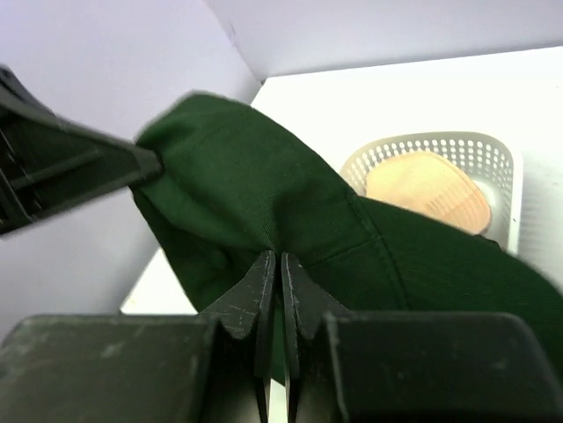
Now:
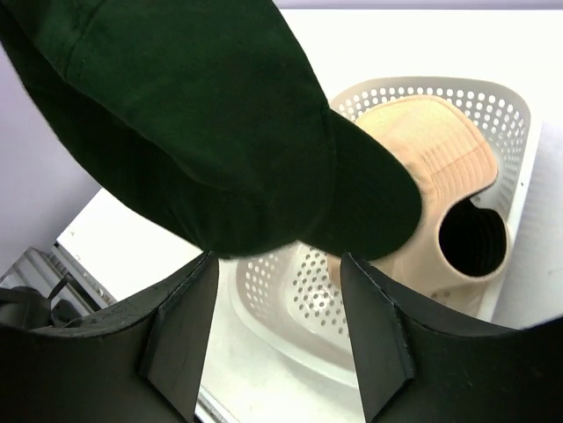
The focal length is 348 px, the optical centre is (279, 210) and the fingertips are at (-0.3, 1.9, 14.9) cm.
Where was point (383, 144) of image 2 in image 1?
[394, 198]
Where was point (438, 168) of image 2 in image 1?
[443, 214]
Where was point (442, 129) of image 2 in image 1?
[440, 181]
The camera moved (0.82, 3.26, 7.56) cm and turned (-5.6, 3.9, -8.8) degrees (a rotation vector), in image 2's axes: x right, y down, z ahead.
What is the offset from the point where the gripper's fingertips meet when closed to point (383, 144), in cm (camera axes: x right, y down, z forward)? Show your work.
Match in image 1: (394, 198)
Lens distortion: small
Without the rotation = (394, 198) rotated by (5.6, -3.9, 8.8) degrees = (372, 180)
Parallax in y = 180 - 144 = 36 px
Pixels from centre = 180 - 210 = -30 px
Depth = (focal length * move down - pixels from centre * move ahead) / parallax = (348 * 3.26 - (-30) * 7.56) / 36 = (1134.48 - (-226.8)) / 36 = 1361.28 / 36 = 37.8 cm
Right of the camera = (x - centre x) * depth / focal length = (383 - 279) * 37.8 / 348 = 11.3 cm
Down from the camera = (y - centre y) * depth / focal length = (144 - 210) * 37.8 / 348 = -7.2 cm
Offset = (right, down, depth) - fingertips = (11.3, -7.2, 37.8) - (-0.3, 1.9, 14.9) = (11.6, -9.1, 22.9) cm
If I closed now, would that point be between the fingertips? no
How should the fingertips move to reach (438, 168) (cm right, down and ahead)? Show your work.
Match in image 1: (443, 214)
Lens distortion: small
Without the rotation = (443, 214) rotated by (5.6, -3.9, 8.8) degrees = (415, 203)
Parallax in y = 203 - 168 = 35 px
Pixels from centre = 203 - 210 = -7 px
Depth = (focal length * move down - pixels from centre * move ahead) / parallax = (348 * 3.26 - (-7) * 7.56) / 35 = (1134.48 - (-52.92)) / 35 = 1187.4 / 35 = 33.9 cm
Right of the camera = (x - centre x) * depth / focal length = (438 - 279) * 33.9 / 348 = 15.5 cm
Down from the camera = (y - centre y) * depth / focal length = (168 - 210) * 33.9 / 348 = -4.1 cm
Offset = (right, down, depth) - fingertips = (15.5, -4.1, 33.9) - (-0.3, 1.9, 14.9) = (15.8, -6.0, 19.0) cm
If I closed now, would that point be between the fingertips? no
